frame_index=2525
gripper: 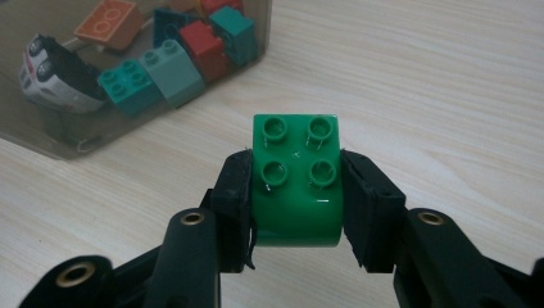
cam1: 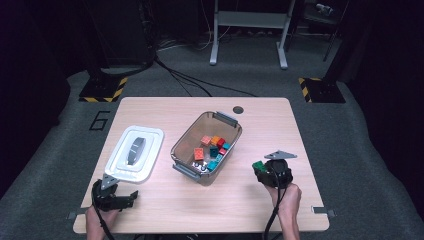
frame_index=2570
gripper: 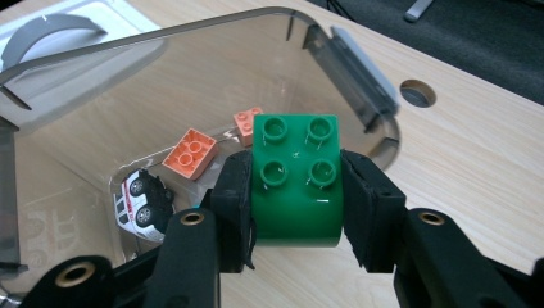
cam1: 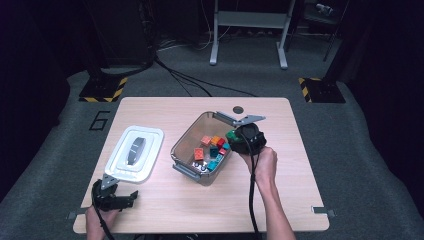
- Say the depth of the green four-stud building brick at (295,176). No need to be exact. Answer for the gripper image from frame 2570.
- 4 inches
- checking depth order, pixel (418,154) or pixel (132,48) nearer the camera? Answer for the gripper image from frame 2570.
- pixel (132,48)
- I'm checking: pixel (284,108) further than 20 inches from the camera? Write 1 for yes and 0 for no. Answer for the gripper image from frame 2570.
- 0
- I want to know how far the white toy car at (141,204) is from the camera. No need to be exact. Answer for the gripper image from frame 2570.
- 9 inches
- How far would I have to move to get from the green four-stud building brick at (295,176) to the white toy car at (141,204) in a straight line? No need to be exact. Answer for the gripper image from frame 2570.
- 7 inches
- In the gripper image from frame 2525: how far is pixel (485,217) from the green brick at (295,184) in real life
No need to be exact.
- 6 inches
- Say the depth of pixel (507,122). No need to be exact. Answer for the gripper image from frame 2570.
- 14 inches
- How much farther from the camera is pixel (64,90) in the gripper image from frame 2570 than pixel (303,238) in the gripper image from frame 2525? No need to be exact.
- 4 inches
